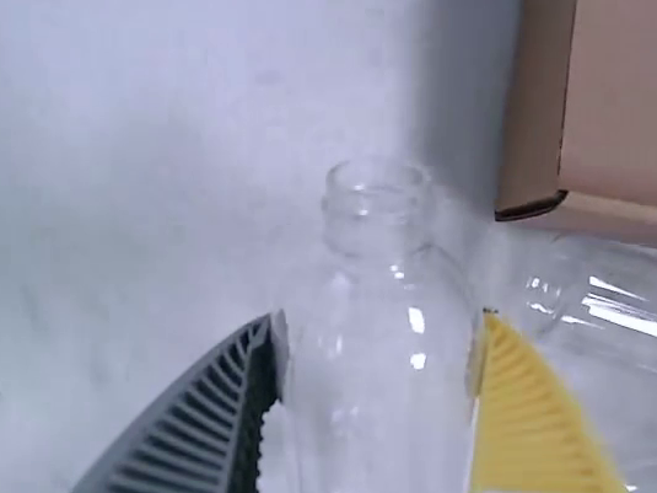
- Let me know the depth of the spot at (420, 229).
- about 190 mm
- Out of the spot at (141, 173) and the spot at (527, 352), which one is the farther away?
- the spot at (141, 173)
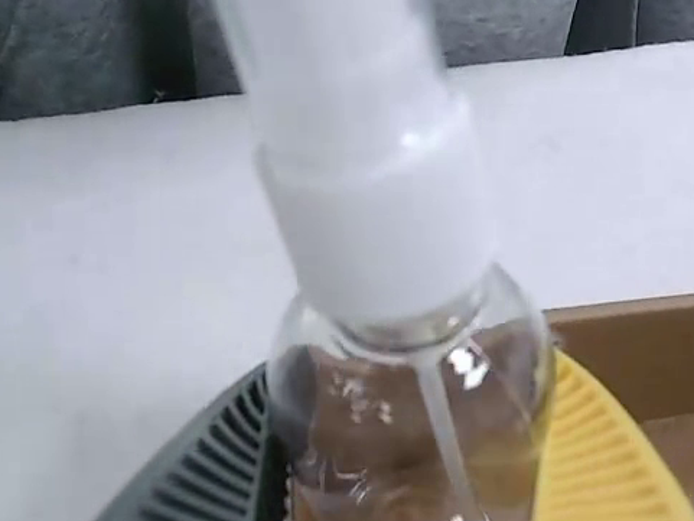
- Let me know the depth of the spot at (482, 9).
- about 283 mm
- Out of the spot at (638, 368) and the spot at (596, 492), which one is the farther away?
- the spot at (638, 368)
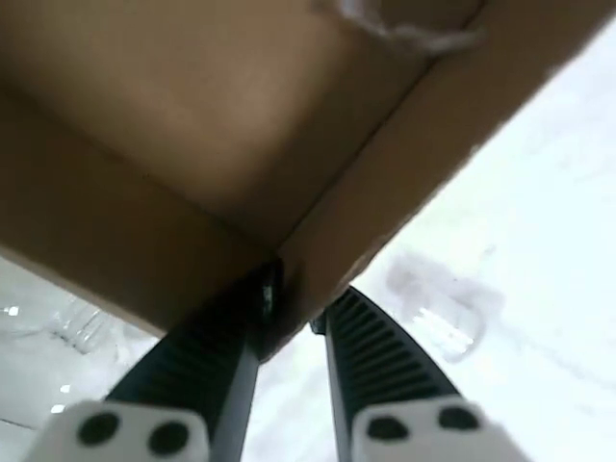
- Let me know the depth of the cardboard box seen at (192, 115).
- about 133 mm
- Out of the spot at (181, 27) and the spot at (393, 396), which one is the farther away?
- the spot at (181, 27)
